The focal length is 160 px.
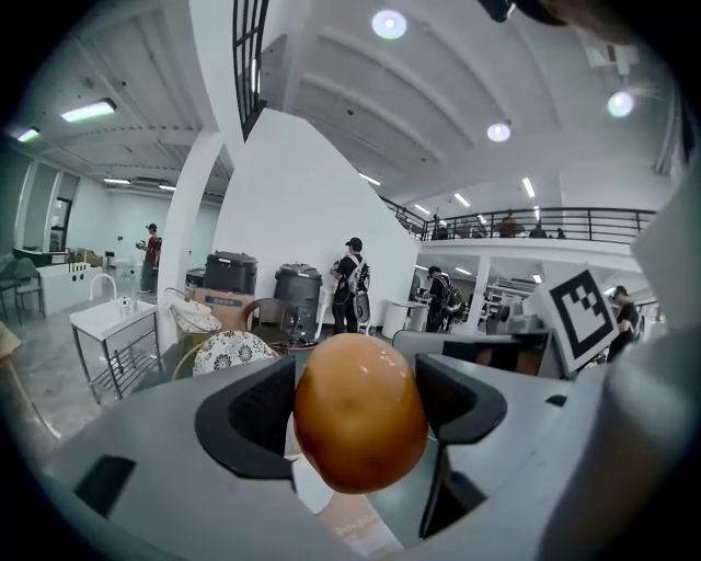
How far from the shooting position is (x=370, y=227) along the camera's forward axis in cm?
311.2

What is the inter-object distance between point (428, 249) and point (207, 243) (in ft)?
22.877

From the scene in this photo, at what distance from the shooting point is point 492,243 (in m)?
3.608

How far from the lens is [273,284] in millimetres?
2414

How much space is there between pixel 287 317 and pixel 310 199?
6.222 feet

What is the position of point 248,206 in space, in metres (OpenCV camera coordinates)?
(-1.556, -1.089, 2.109)

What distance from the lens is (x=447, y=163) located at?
507.6 cm

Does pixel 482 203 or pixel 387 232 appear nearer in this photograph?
pixel 387 232

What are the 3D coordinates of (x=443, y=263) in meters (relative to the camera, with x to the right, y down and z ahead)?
(3.761, -0.667, 6.374)

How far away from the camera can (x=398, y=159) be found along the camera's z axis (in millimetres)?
5820

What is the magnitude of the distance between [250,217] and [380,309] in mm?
2949

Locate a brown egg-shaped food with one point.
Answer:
(358,412)

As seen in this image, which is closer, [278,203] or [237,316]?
[237,316]

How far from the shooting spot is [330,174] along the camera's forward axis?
8.541ft

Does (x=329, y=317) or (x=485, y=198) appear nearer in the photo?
(x=329, y=317)

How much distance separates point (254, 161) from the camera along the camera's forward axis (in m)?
2.024

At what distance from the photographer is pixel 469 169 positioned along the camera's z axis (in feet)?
14.867

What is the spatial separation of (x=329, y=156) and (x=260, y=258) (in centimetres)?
213.6
